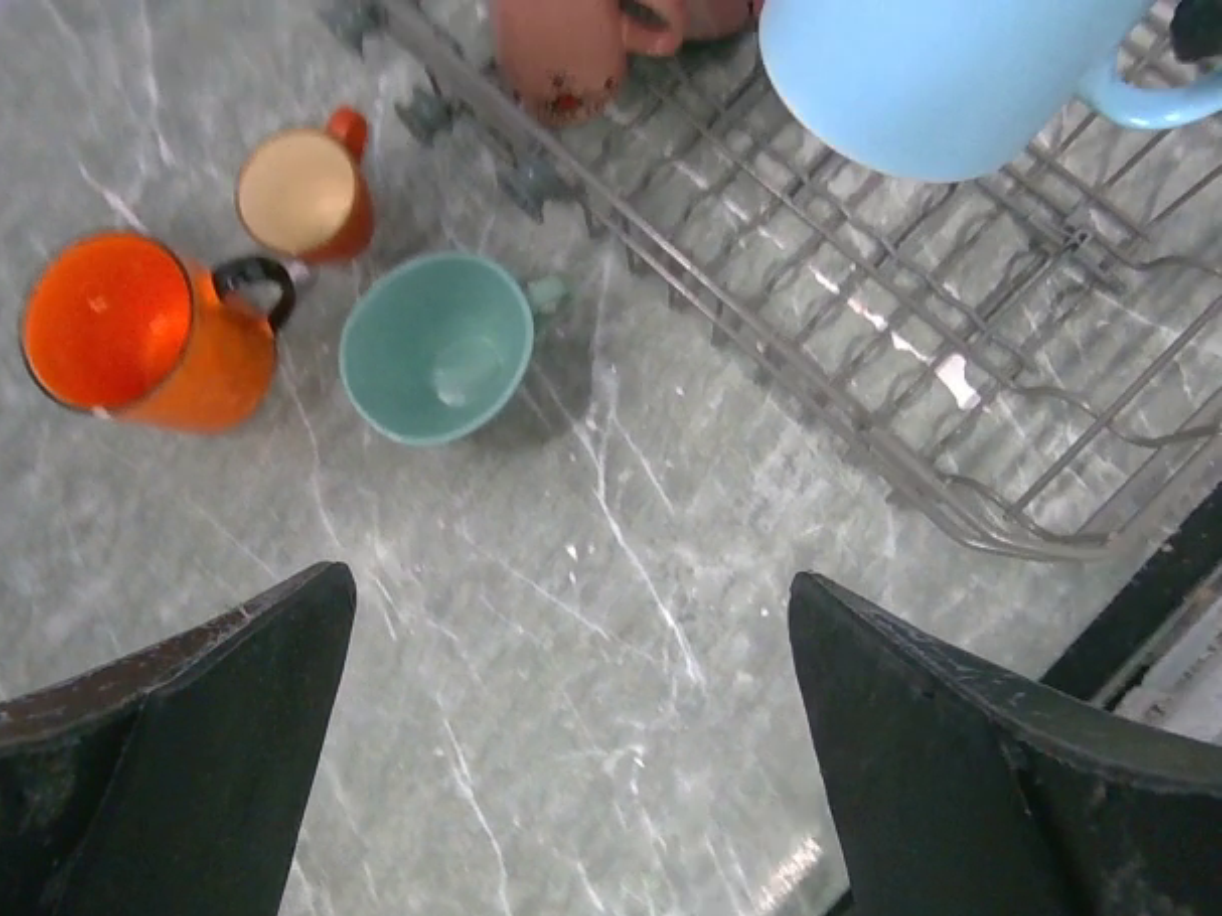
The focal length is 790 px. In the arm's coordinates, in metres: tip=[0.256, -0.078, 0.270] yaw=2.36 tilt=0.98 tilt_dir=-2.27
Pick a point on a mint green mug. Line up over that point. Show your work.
Mint green mug: at (437, 341)
Where the gripper would land: (652, 578)
Offset right in the picture ≈ -0.112 m
Offset up in the picture ≈ 0.124 m
Picture right, in the arm's axes = (cos(yaw), sin(yaw)) = (cos(2.36), sin(2.36)) = (-0.710, 0.704)
Picture up, in the arm's axes = (-sin(yaw), cos(yaw)) = (-0.704, -0.710)
Move = offset right × picture right + offset up × picture up = -0.112 × (-0.710, 0.704) + 0.124 × (-0.704, -0.710) = (-0.008, -0.167) m
New position = tip + move = (0.256, -0.078) + (-0.008, -0.167) = (0.248, -0.245) m
Length of the move = √((-0.008)² + (-0.167)²) = 0.167 m
Lined up to begin with (within 0.02 m)? 0.167 ≥ 0.02, so no
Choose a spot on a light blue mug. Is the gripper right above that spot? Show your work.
Light blue mug: at (921, 89)
Where the gripper would land: (652, 578)
Offset right in the picture ≈ 0.075 m
Offset up in the picture ≈ 0.115 m
Picture right, in the arm's axes = (cos(yaw), sin(yaw)) = (cos(2.36), sin(2.36)) = (-0.710, 0.704)
Picture up, in the arm's axes = (-sin(yaw), cos(yaw)) = (-0.704, -0.710)
Move = offset right × picture right + offset up × picture up = 0.075 × (-0.710, 0.704) + 0.115 × (-0.704, -0.710) = (-0.134, -0.029) m
New position = tip + move = (0.256, -0.078) + (-0.134, -0.029) = (0.122, -0.107) m
Length of the move = √((-0.134)² + (-0.029)²) = 0.137 m
Lined up (within 0.02 m)? 0.137 ≥ 0.02, so no
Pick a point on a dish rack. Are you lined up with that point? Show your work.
Dish rack: at (1001, 337)
Where the gripper would land: (652, 578)
Offset right in the picture ≈ 0.173 m
Offset up in the picture ≈ 0.118 m
Picture right, in the arm's axes = (cos(yaw), sin(yaw)) = (cos(2.36), sin(2.36)) = (-0.710, 0.704)
Picture up, in the arm's axes = (-sin(yaw), cos(yaw)) = (-0.704, -0.710)
Move = offset right × picture right + offset up × picture up = 0.173 × (-0.710, 0.704) + 0.118 × (-0.704, -0.710) = (-0.206, 0.038) m
New position = tip + move = (0.256, -0.078) + (-0.206, 0.038) = (0.050, -0.040) m
Length of the move = √((-0.206)² + 0.038²) = 0.209 m
Lined up (within 0.02 m)? 0.209 ≥ 0.02, so no
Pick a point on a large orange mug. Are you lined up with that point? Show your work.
Large orange mug: at (141, 333)
Where the gripper would land: (652, 578)
Offset right in the picture ≈ -0.276 m
Offset up in the picture ≈ 0.132 m
Picture right, in the arm's axes = (cos(yaw), sin(yaw)) = (cos(2.36), sin(2.36)) = (-0.710, 0.704)
Picture up, in the arm's axes = (-sin(yaw), cos(yaw)) = (-0.704, -0.710)
Move = offset right × picture right + offset up × picture up = -0.276 × (-0.710, 0.704) + 0.132 × (-0.704, -0.710) = (0.103, -0.288) m
New position = tip + move = (0.256, -0.078) + (0.103, -0.288) = (0.359, -0.366) m
Length of the move = √(0.103² + (-0.288)²) = 0.306 m
Lined up (within 0.02 m)? 0.306 ≥ 0.02, so no
